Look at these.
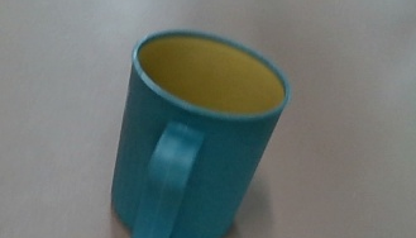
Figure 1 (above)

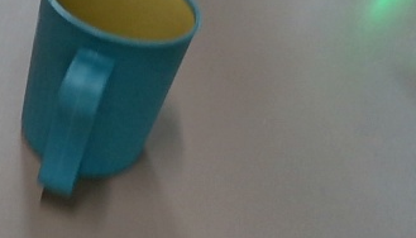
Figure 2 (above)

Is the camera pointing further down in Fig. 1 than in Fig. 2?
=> no
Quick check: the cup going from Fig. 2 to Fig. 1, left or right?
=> right
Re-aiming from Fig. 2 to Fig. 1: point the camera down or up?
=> up
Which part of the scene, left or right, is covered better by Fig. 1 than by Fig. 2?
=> left
